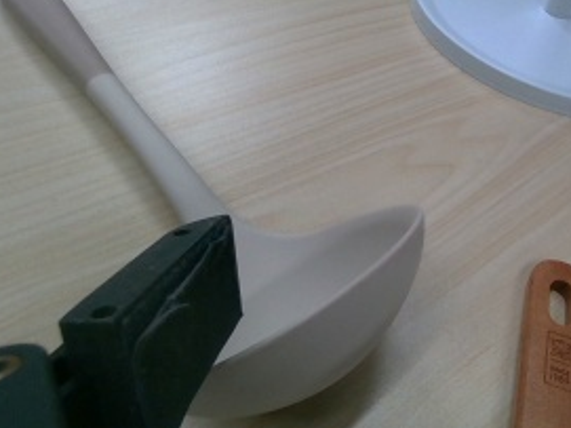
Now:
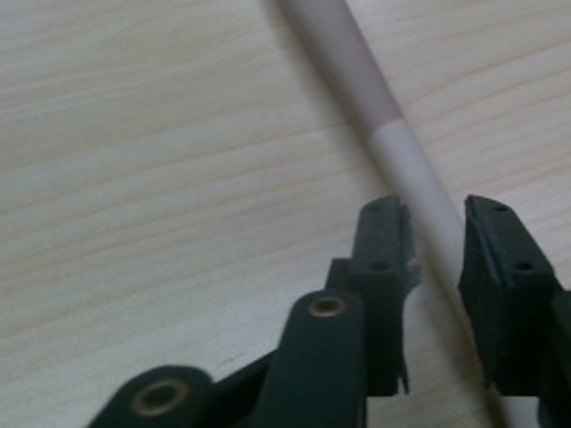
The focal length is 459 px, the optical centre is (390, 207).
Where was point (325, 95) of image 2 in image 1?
[64, 80]
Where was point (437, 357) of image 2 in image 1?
[147, 219]
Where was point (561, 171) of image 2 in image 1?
[252, 105]
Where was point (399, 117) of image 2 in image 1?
[111, 75]
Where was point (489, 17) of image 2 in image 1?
[203, 27]
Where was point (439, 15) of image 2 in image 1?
[162, 29]
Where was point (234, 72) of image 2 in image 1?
out of view
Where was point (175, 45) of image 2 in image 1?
out of view
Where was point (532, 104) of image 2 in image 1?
[232, 71]
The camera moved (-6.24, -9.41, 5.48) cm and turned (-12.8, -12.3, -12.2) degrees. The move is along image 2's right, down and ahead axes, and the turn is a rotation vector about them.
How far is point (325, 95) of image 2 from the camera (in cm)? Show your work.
In image 1: (64, 80)
Lens distortion: small
Without the rotation = (64, 80) rotated by (12.8, 12.3, 12.2) degrees = (212, -74)
Parallax in y = -74 - 95 = -169 px
Pixels from centre = -74 - 207 = -281 px
Depth = (focal length * move down - pixels from centre * move ahead) / parallax = (459 * (-9.41) - (-281) * 5.48) / (-169) = (-4319.19 - (-1539.88)) / (-169) = -2779.31 / (-169) = 16.4 cm
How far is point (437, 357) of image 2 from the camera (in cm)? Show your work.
In image 1: (147, 219)
Lens distortion: small
Without the rotation = (147, 219) rotated by (12.8, 12.3, 12.2) degrees = (270, 80)
Parallax in y = 80 - 357 = -277 px
Pixels from centre = 80 - 207 = -127 px
Depth = (focal length * move down - pixels from centre * move ahead) / parallax = (459 * (-9.41) - (-127) * 5.48) / (-277) = (-4319.19 - (-695.96)) / (-277) = -3623.23 / (-277) = 13.1 cm
